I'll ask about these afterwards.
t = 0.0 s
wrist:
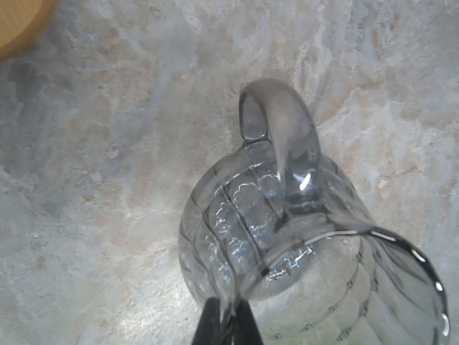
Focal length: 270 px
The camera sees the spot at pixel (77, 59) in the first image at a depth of 5.9 inches.
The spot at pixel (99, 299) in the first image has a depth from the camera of 6.8 inches.
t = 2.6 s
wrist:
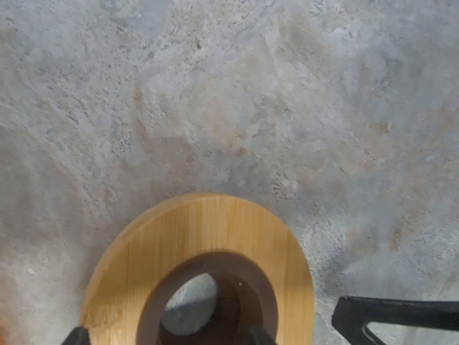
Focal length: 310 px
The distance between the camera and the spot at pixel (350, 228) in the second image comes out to 7.6 inches.
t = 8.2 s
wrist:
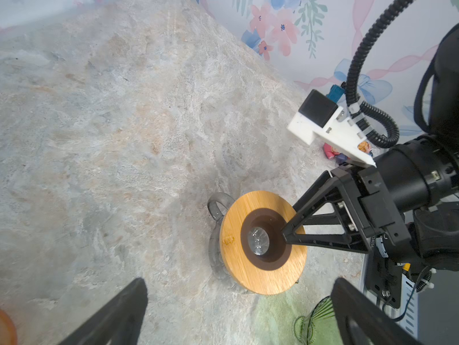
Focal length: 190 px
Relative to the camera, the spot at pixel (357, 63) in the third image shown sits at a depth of 6.7 inches.
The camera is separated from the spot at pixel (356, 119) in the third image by 7.5 inches.
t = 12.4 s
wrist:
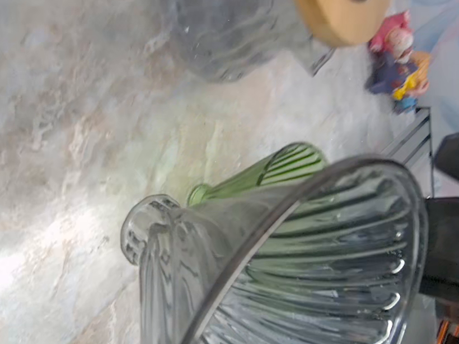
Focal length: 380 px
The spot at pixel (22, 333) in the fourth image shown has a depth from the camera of 7.4 inches.
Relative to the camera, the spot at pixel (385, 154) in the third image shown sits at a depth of 7.3 inches.
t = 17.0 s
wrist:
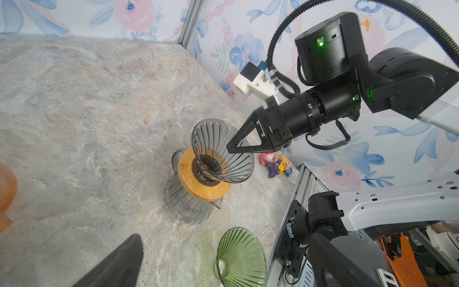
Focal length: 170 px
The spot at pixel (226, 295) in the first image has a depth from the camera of 3.8 inches.
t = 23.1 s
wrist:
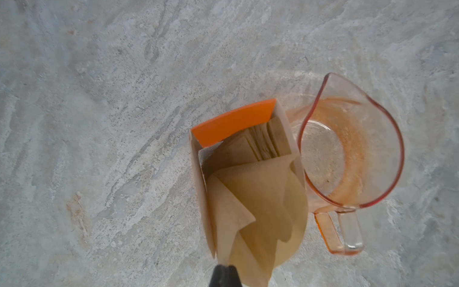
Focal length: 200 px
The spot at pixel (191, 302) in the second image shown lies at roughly 5.9 inches from the camera.
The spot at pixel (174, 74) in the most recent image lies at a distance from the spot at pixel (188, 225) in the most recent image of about 6.4 inches.
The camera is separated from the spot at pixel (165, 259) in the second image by 4.5 inches.
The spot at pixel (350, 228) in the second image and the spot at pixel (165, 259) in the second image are 4.7 inches apart.
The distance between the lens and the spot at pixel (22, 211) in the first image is 6.1 inches.
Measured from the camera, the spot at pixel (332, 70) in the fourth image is 16.8 inches away.
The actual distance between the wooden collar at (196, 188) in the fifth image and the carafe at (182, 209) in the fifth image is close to 2.6 inches.
